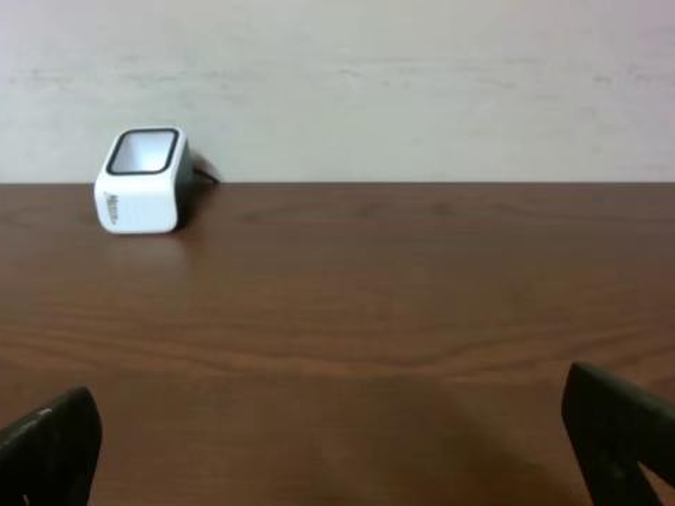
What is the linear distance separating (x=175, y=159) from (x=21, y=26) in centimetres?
26.5

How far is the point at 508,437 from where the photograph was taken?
0.918 feet

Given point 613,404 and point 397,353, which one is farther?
point 397,353

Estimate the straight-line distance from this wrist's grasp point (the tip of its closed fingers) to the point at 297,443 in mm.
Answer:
198

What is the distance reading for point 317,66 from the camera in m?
0.534

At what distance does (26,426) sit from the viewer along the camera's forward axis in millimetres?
70

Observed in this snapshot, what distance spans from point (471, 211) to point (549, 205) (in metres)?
0.095

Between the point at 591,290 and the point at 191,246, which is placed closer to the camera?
the point at 591,290

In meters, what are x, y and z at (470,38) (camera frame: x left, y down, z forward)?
(-0.147, -0.239, 0.511)

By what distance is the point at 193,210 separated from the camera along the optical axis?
1.791 ft

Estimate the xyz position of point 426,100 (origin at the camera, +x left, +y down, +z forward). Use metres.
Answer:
(-0.106, -0.182, 0.548)

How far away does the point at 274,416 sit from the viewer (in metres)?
0.291

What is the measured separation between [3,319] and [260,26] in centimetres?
39.8

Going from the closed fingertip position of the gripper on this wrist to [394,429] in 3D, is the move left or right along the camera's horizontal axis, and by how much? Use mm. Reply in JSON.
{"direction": "right", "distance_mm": 39}

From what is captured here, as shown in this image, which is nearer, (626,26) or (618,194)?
(626,26)

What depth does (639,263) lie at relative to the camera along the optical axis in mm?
447

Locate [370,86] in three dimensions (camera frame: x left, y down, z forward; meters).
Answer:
(-0.039, -0.198, 0.542)

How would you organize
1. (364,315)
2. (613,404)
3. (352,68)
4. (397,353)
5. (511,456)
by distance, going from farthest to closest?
(352,68) → (364,315) → (397,353) → (511,456) → (613,404)

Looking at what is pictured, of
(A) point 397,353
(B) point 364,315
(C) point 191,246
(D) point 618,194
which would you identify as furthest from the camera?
(D) point 618,194

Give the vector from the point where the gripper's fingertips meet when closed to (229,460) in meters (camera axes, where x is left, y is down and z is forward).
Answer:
(0.059, 0.087, 0.169)

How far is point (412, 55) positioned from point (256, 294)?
0.329m

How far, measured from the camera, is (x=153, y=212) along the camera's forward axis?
48.0 centimetres

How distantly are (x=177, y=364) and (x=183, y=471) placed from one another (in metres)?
0.088

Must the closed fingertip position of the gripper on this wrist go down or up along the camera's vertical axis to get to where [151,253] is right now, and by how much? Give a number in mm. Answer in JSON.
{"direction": "up", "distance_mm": 34}

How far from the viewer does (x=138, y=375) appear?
1.046ft

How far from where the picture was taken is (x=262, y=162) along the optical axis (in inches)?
23.57

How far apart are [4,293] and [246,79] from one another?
34.5 centimetres
